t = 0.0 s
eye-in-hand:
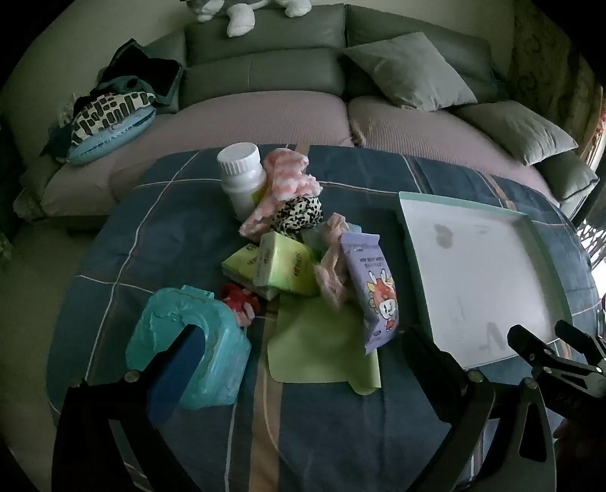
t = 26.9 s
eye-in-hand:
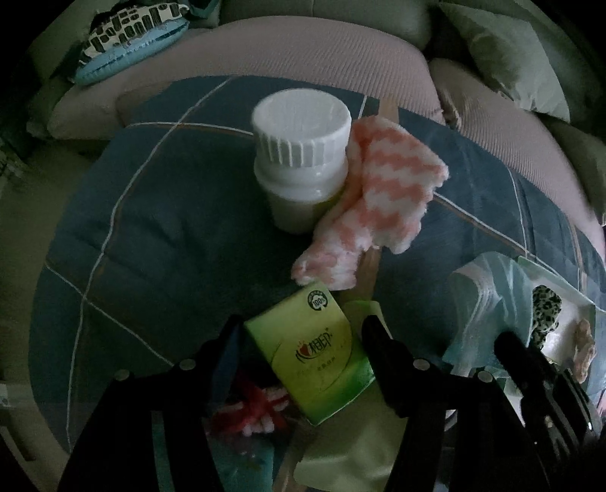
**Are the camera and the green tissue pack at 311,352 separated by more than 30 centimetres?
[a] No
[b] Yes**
[a]

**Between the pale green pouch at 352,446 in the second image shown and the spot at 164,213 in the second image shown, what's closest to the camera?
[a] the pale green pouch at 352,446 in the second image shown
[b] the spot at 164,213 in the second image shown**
[a]

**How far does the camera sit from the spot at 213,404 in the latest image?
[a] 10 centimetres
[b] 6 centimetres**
[b]

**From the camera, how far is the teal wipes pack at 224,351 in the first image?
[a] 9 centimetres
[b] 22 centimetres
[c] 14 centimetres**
[c]

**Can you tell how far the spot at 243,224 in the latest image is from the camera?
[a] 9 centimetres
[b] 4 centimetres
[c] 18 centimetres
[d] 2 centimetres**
[c]

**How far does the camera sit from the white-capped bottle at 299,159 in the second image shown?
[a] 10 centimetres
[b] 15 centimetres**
[a]

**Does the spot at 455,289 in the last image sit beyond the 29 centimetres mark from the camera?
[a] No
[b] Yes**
[a]

